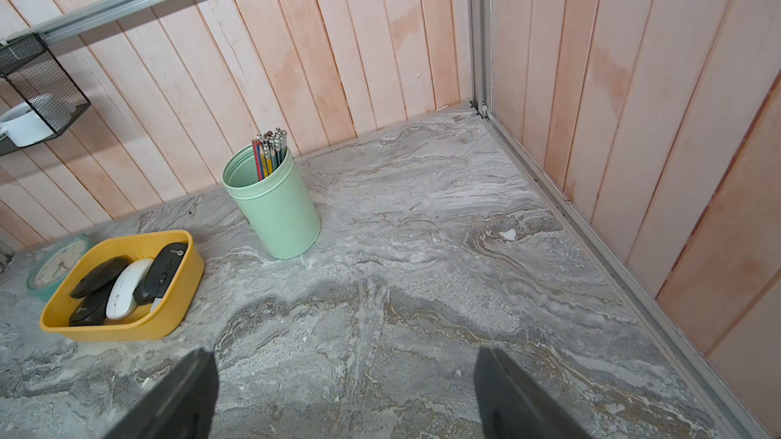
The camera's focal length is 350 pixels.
The approach depth from the fingertips to the mint-green pen cup is about thirty-eight centimetres.
Relative to my fingers, the mint-green pen cup is on my left.
